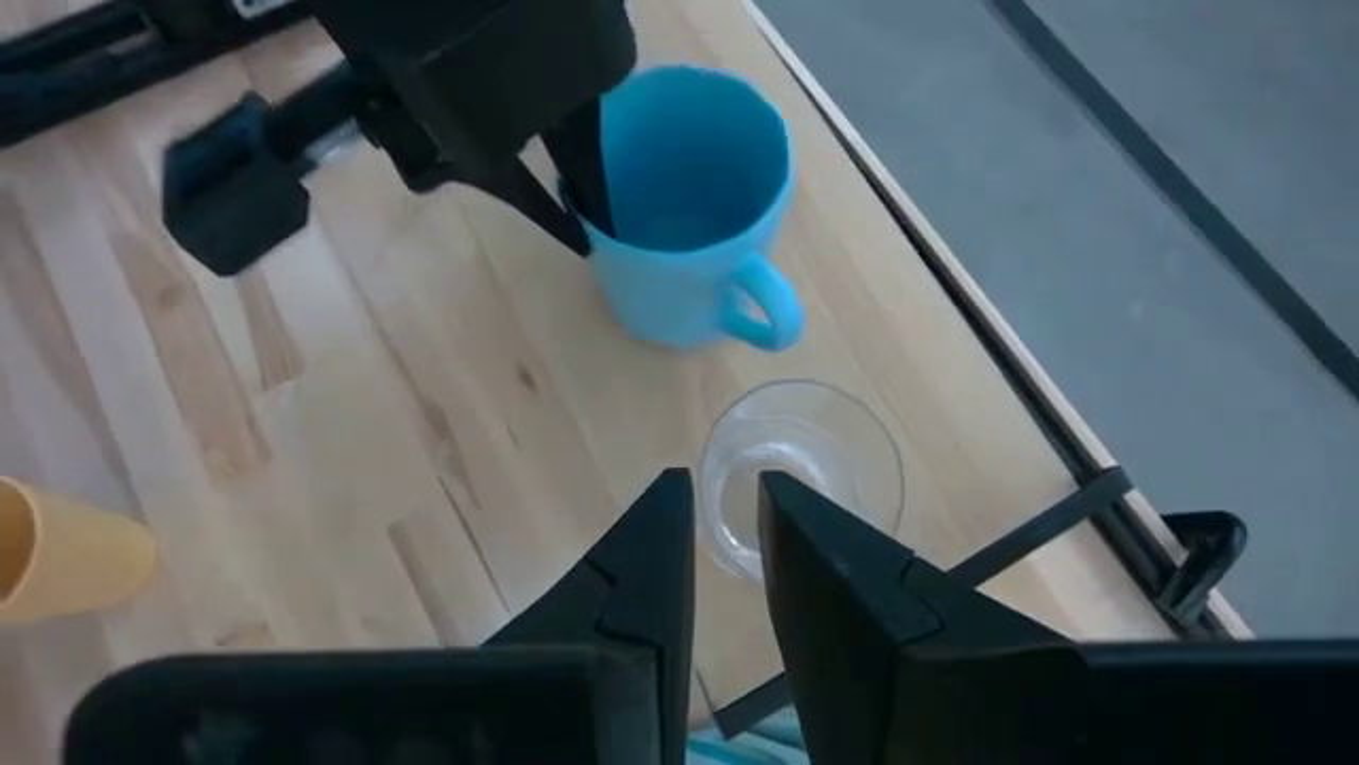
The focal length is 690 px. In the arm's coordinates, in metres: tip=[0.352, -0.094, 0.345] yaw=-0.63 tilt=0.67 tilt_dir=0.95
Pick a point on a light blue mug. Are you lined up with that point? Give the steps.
Light blue mug: pixel (695, 141)
Going straight down, the gripper lands at: (692, 579)
Offset right in the image ≈ -0.003 m
Offset up in the image ≈ 0.167 m
Image right, in the arm's axes = (cos(yaw), sin(yaw)) = (cos(-0.63), sin(-0.63)) = (0.808, -0.589)
Image up, in the arm's axes = (-sin(yaw), cos(yaw)) = (0.589, 0.808)
Move = offset right × image right + offset up × image up = -0.003 × (0.808, -0.589) + 0.167 × (0.589, 0.808) = (0.096, 0.137) m
New position = tip + move = (0.352, -0.094) + (0.096, 0.137) = (0.448, 0.043) m
Distance to move = √(0.096² + 0.137²) = 0.167 m
Lined up (within 0.02 m)? 0.167 ≥ 0.02, so no
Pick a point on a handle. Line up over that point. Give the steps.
Handle: pixel (771, 332)
Going straight down, the gripper lands at: (692, 579)
Offset right in the image ≈ 0.026 m
Offset up in the image ≈ 0.083 m
Image right, in the arm's axes = (cos(yaw), sin(yaw)) = (cos(-0.63), sin(-0.63)) = (0.808, -0.589)
Image up, in the arm's axes = (-sin(yaw), cos(yaw)) = (0.589, 0.808)
Move = offset right × image right + offset up × image up = 0.026 × (0.808, -0.589) + 0.083 × (0.589, 0.808) = (0.070, 0.052) m
New position = tip + move = (0.352, -0.094) + (0.070, 0.052) = (0.422, -0.042) m
Distance to move = √(0.070² + 0.052²) = 0.087 m
Already lined up (within 0.02 m)? 0.087 ≥ 0.02, so no
